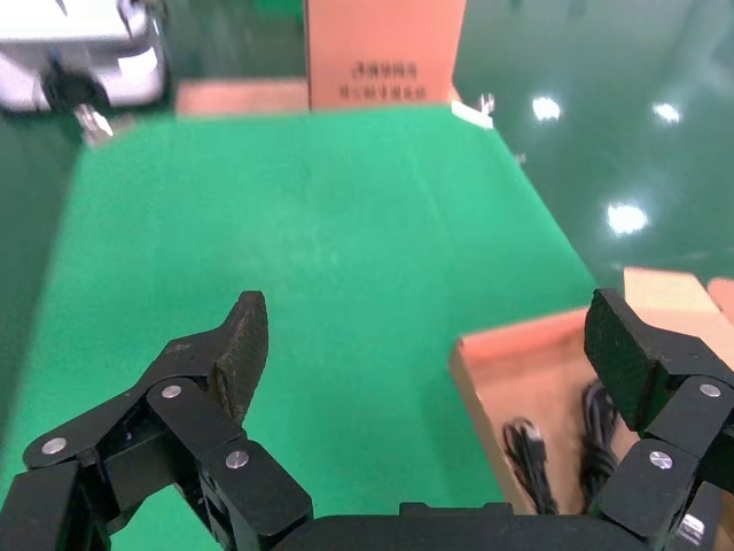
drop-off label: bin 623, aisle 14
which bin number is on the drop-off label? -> bin 623
Does the tall cardboard carton located at x=383, y=51 or the surface at x=147, y=234 sit farther from the camera? -> the tall cardboard carton located at x=383, y=51
what is distance of the box located at x=476, y=386 to the camera -> about 17 inches
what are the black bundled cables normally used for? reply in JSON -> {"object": "black cables", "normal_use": "carrying power or data between devices"}
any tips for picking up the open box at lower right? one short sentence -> Keep it level and support it from below so the contents don't slide out.
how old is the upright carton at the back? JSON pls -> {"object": "upright carton", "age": null, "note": "can't tell from a photo"}
